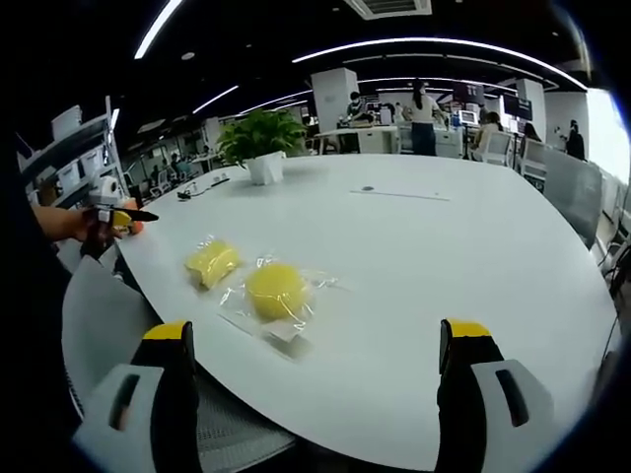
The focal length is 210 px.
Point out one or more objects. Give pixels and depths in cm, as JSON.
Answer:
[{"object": "desk", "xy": [443, 256], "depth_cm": 30.3}]

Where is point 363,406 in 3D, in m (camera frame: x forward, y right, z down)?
(0.144, 0.045, 0.168)

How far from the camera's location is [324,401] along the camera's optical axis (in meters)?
0.156

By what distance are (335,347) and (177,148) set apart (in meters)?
7.236

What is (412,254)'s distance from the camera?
0.324m

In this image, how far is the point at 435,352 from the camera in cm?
17.4

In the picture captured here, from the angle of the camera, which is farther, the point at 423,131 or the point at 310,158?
the point at 423,131

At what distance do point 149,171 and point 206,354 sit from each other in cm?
696.2

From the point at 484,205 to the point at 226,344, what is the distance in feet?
2.096

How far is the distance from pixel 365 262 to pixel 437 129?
2986 mm

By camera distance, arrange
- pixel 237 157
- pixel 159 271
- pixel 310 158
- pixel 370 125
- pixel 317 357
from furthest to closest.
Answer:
1. pixel 370 125
2. pixel 310 158
3. pixel 237 157
4. pixel 159 271
5. pixel 317 357

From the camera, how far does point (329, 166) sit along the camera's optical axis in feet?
3.142

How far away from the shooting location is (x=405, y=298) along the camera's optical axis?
253mm

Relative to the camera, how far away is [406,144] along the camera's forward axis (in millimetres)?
2716

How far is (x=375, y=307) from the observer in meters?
0.250

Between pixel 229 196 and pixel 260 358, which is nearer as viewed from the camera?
pixel 260 358

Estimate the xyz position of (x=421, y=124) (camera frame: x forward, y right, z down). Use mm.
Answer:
(2159, 1339, -1385)

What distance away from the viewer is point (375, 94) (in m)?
5.507
